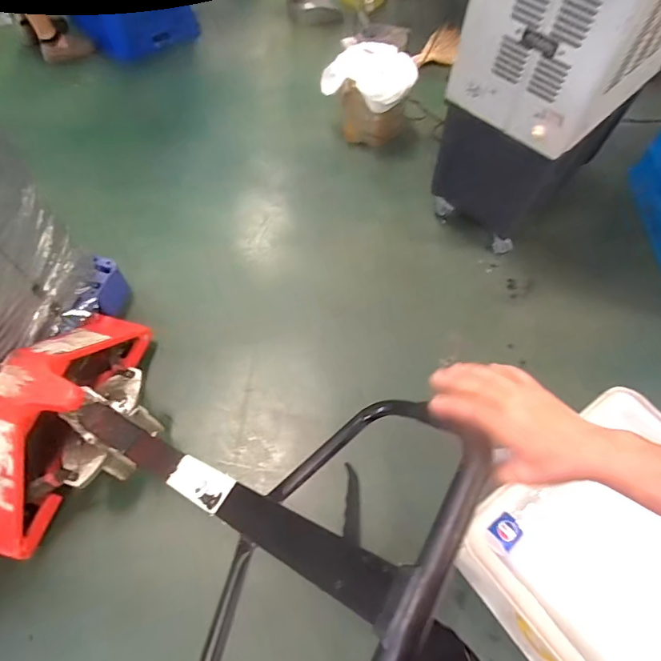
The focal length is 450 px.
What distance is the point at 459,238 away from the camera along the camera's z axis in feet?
5.418

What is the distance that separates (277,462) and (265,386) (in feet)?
0.819

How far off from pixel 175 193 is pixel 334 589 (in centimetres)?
149.0

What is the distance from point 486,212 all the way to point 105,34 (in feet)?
5.169

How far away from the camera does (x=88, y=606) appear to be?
1245mm

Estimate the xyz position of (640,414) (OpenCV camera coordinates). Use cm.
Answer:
(67.9, 18.5, 98.9)

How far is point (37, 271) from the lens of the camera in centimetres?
113.4

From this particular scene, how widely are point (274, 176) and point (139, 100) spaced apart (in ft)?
1.908

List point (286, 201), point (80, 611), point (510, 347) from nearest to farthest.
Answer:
point (80, 611) < point (510, 347) < point (286, 201)

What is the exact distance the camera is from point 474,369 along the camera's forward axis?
1.494 feet

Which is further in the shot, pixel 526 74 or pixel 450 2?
pixel 450 2

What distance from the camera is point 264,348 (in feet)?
5.050

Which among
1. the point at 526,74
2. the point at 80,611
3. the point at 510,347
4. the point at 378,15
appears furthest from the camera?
the point at 378,15

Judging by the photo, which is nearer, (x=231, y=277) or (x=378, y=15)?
(x=231, y=277)

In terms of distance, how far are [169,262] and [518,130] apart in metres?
1.157

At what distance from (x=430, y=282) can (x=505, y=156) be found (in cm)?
50.3

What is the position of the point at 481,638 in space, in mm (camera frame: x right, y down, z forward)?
(375, 765, 1122)

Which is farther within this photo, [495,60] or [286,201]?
[286,201]

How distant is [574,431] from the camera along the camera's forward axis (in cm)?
39.9

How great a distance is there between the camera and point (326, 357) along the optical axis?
157.6 cm

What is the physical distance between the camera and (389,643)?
360 millimetres

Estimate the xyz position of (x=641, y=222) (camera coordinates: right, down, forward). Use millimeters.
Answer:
(1197, -418, 1739)

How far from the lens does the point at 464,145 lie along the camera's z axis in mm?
1328
